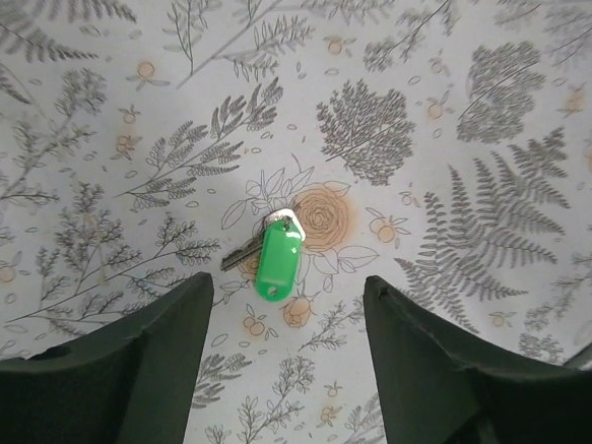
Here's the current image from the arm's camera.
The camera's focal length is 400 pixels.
Pixel [465, 90] appears at a camera distance of 9.7 inches.
Relative to pixel [88, 395], pixel [122, 276] is further back by 6.2 inches.
Of pixel [476, 261] and pixel [43, 192], the more remote from the camera is pixel [476, 261].
